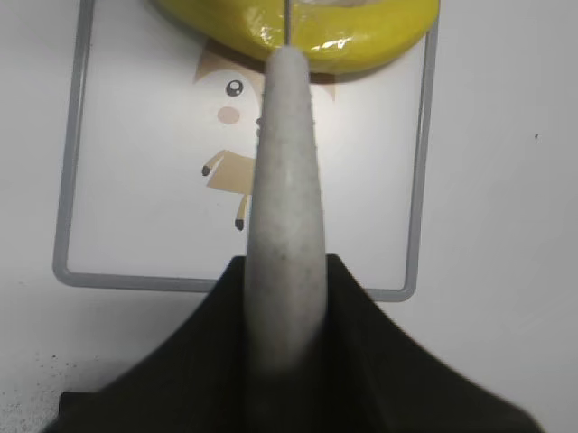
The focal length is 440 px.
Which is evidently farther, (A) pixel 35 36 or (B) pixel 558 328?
(B) pixel 558 328

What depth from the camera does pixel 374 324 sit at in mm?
84

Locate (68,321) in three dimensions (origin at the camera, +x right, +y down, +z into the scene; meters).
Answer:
(-0.133, 0.073, 0.267)

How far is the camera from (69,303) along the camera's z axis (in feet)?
0.876

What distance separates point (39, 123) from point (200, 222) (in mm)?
111

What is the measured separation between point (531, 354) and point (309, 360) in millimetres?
270

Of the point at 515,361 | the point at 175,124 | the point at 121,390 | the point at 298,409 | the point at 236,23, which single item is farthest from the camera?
the point at 515,361

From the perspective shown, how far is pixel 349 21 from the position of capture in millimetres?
253

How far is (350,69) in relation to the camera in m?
0.265

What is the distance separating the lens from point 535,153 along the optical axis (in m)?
0.299

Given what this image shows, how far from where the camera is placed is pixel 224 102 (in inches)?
10.76

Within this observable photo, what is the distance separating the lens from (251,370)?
3.63 inches

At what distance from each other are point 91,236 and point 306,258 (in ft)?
0.688

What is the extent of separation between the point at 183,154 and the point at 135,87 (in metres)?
0.049

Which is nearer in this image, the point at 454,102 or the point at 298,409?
the point at 298,409

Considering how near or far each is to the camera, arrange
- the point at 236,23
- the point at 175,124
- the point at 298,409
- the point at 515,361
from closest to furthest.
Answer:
the point at 298,409
the point at 236,23
the point at 175,124
the point at 515,361

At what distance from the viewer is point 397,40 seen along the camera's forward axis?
26.0 cm

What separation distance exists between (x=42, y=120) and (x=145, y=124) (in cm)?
6.0

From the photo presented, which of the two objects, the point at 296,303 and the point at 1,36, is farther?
the point at 1,36

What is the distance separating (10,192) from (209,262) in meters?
0.123

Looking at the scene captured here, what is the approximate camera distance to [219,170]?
0.273 metres

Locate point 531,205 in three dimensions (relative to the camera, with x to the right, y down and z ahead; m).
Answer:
(0.161, 0.004, 0.299)

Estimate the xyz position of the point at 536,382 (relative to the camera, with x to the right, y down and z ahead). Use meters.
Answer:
(0.165, 0.122, 0.300)
